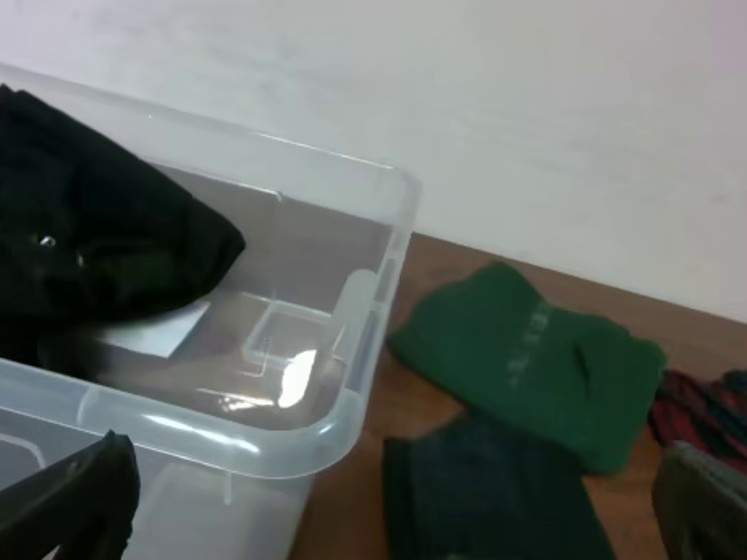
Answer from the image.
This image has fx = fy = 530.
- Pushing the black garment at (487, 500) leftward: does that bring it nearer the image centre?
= yes
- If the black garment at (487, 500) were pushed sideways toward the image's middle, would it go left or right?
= left
